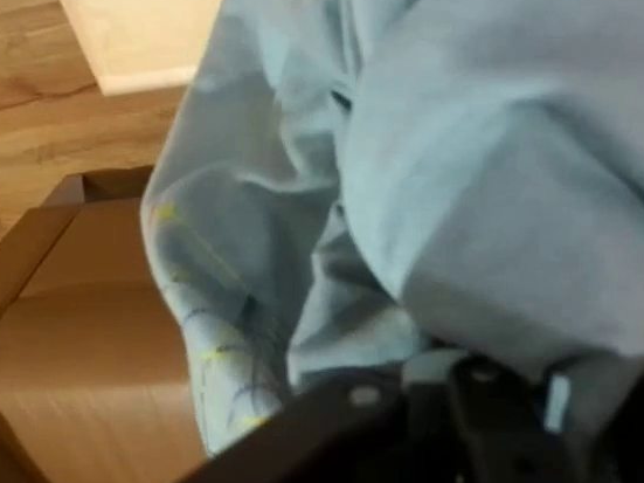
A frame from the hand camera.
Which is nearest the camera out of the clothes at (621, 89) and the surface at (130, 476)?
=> clothes at (621, 89)
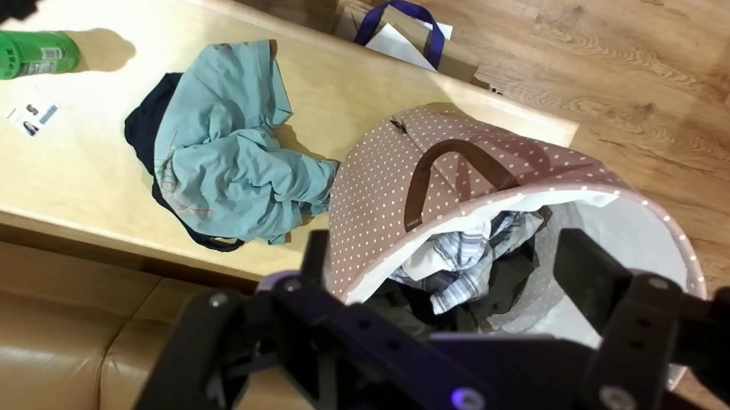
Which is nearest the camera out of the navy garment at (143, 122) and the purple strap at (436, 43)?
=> navy garment
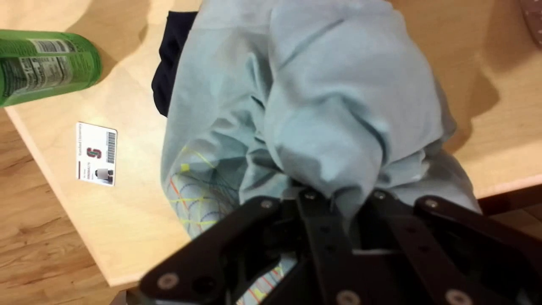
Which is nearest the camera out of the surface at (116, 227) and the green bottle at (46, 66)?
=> green bottle at (46, 66)
